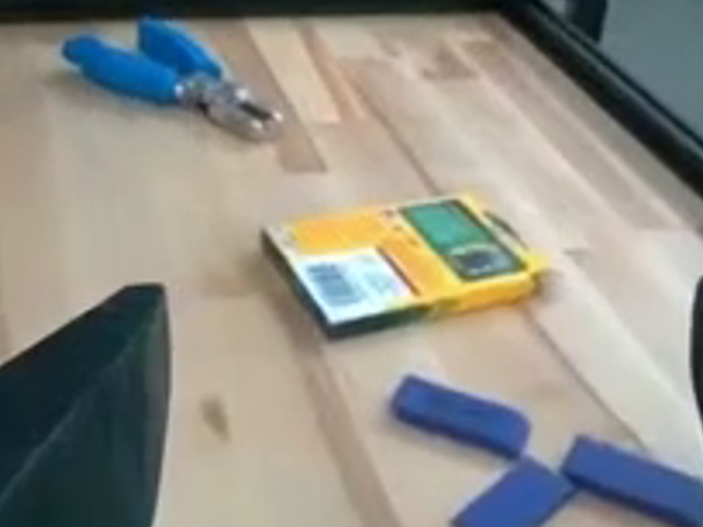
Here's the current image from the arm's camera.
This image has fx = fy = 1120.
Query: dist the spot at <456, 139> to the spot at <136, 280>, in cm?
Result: 21.7 cm
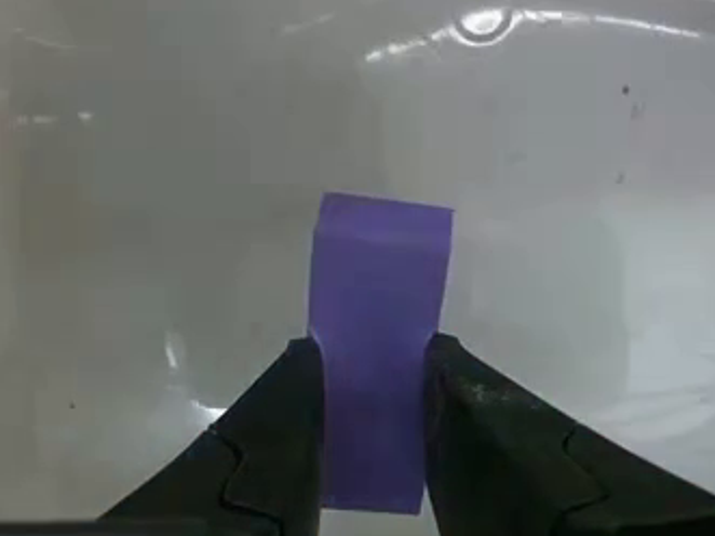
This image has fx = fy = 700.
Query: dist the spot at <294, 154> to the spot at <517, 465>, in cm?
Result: 7.6 cm
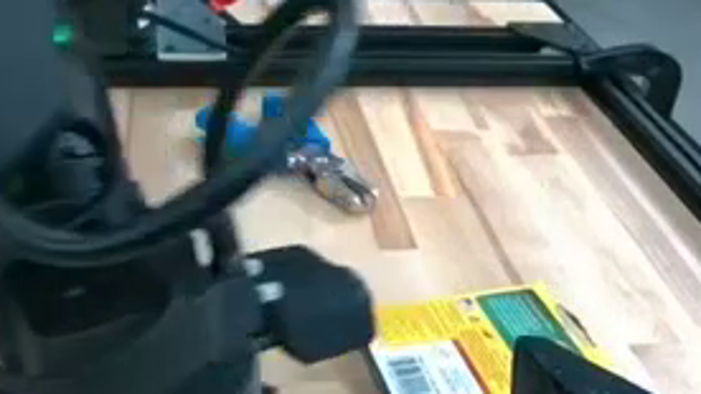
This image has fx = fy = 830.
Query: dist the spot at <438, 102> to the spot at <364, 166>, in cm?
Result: 11.8 cm
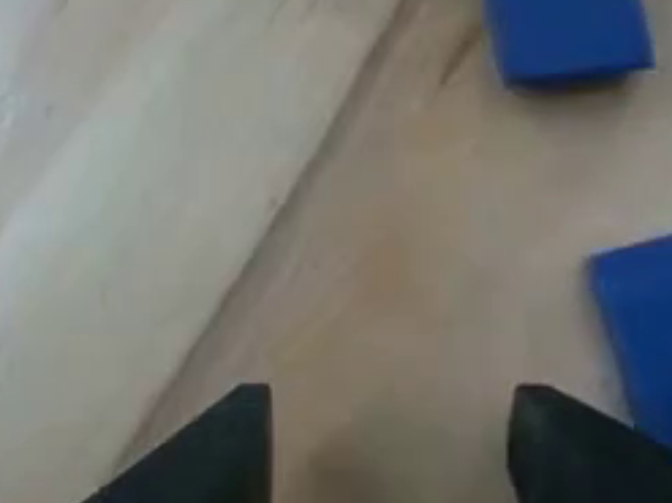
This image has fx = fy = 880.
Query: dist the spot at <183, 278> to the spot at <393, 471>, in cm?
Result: 3.9 cm
